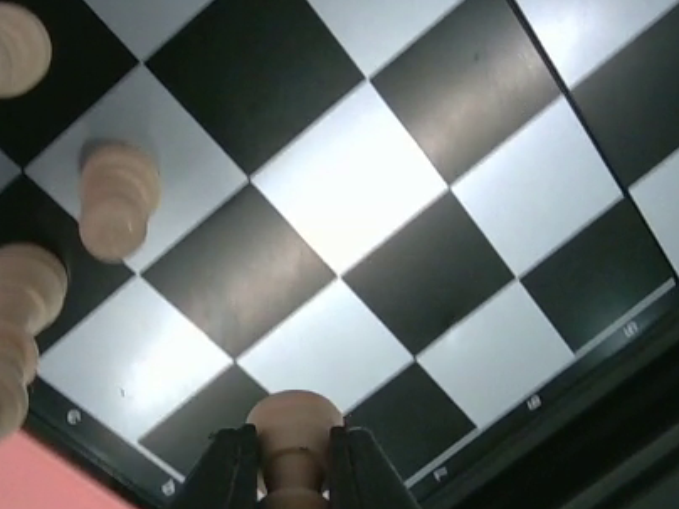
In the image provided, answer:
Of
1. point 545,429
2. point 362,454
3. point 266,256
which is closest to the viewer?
point 362,454

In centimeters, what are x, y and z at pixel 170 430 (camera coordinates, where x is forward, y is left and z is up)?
(15.7, 4.1, -4.2)

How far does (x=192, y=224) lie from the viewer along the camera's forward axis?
136mm

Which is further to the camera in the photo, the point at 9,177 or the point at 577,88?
the point at 577,88

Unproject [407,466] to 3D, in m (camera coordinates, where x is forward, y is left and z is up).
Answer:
(0.180, -0.018, -0.057)

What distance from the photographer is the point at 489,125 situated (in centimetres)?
14.4

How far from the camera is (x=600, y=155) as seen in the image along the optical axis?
0.156 metres

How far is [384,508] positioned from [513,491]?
18.4cm

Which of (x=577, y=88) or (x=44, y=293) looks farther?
(x=577, y=88)

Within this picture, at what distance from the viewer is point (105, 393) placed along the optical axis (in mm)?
148

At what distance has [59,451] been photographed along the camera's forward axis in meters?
0.152

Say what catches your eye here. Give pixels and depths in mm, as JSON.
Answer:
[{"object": "board", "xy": [347, 187], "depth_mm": 142}]

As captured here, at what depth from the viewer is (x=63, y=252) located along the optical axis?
0.433ft

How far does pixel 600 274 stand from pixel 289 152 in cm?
8.6

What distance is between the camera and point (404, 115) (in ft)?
0.453

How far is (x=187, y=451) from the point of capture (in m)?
0.160

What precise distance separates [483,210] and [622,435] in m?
0.120

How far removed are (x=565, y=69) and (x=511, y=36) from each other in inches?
0.60
